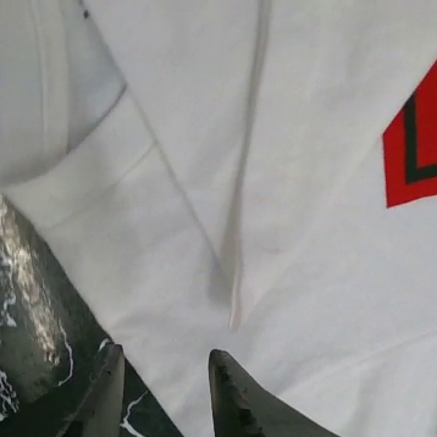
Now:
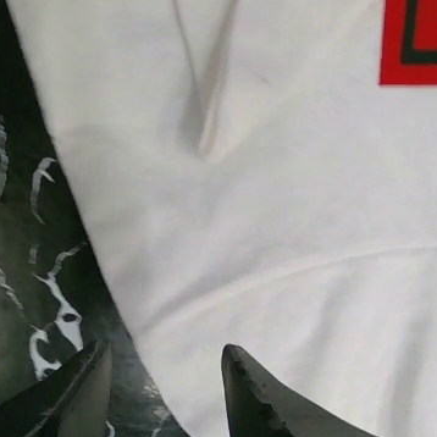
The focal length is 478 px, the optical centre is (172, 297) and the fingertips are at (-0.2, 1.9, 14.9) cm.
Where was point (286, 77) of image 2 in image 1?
[297, 236]
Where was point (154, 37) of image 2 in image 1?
[173, 232]
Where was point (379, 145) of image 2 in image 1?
[394, 256]
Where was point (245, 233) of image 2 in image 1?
[280, 357]
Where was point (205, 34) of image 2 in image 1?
[216, 217]
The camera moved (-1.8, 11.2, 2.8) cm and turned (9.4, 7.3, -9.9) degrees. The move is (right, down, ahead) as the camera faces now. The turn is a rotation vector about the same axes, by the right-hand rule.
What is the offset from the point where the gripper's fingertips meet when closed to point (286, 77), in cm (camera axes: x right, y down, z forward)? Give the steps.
Same point in image 1: (297, 236)
Lens distortion: small
Without the rotation = (297, 236) rotated by (-9.4, -7.3, 9.9) degrees = (235, 332)
Shift in y = 332 - 77 = 255 px
Pixels from centre = 332 - 297 = 35 px
Depth = (focal length * move down - pixels from centre * move ahead) / shift = (478 * 11.2 - 35 * 2.8) / 255 = (5353.6 - 98) / 255 = 5255.6 / 255 = 20.6 cm
Right of the camera = (x - centre x) * depth / focal length = (286 - 172) * 20.6 / 478 = 4.9 cm
Down from the camera = (y - centre y) * depth / focal length = (77 - 297) * 20.6 / 478 = -9.5 cm
Offset = (right, down, depth) - fingertips = (4.9, -9.5, 20.6) - (-0.2, 1.9, 14.9) = (5.1, -11.4, 5.7) cm
Would the fingertips close on that exact spot? no
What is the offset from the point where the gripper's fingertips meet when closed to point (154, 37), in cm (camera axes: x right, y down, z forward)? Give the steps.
Same point in image 1: (173, 232)
Lens distortion: small
Without the rotation = (173, 232) rotated by (-9.4, -7.3, 9.9) degrees = (117, 306)
Shift in y = 306 - 37 = 269 px
Pixels from centre = 306 - 297 = 9 px
Depth = (focal length * move down - pixels from centre * move ahead) / shift = (478 * 11.2 - 9 * 2.8) / 269 = (5353.6 - 25.2) / 269 = 5328.4 / 269 = 19.8 cm
Right of the camera = (x - centre x) * depth / focal length = (154 - 172) * 19.8 / 478 = -0.7 cm
Down from the camera = (y - centre y) * depth / focal length = (37 - 297) * 19.8 / 478 = -10.8 cm
Offset = (right, down, depth) - fingertips = (-0.7, -10.8, 19.8) - (-0.2, 1.9, 14.9) = (-0.5, -12.7, 4.9) cm
Would the fingertips close on that exact spot? no
